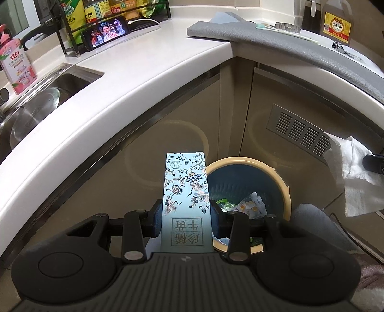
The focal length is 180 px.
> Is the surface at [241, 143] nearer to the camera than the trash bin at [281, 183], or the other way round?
the trash bin at [281, 183]
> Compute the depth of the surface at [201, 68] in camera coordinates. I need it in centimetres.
27.9 centimetres
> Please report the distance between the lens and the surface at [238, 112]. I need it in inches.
19.2 inches
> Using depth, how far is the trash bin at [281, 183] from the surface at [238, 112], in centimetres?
24.2 centimetres
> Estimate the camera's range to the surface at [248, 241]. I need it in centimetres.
7.4 centimetres
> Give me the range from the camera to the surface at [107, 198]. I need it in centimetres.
26.8 centimetres
